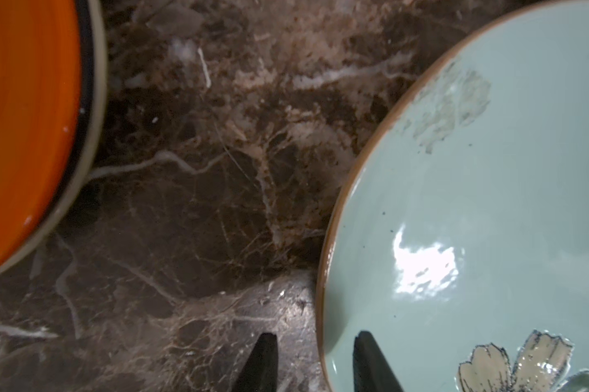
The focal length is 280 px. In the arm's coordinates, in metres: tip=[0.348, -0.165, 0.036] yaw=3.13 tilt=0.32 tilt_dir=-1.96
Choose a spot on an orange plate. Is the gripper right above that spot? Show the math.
Orange plate: pixel (1, 38)
Where the gripper would land: (304, 303)
Error right in the image ≈ -0.083 m
Error up in the image ≈ 0.092 m
Image right, in the arm's axes = (cos(yaw), sin(yaw)) = (cos(3.13), sin(3.13)) = (-1.000, 0.012)
Image up, in the arm's axes = (-sin(yaw), cos(yaw)) = (-0.012, -1.000)
Move = error right × image right + error up × image up = -0.083 × (-1.000, 0.012) + 0.092 × (-0.012, -1.000) = (0.082, -0.093) m
Target = tip + move = (0.348, -0.165) + (0.082, -0.093) = (0.430, -0.258) m
Length of the move = √(0.082² + (-0.093)²) = 0.124 m
Lined up (within 0.02 m)? 0.124 ≥ 0.02, so no
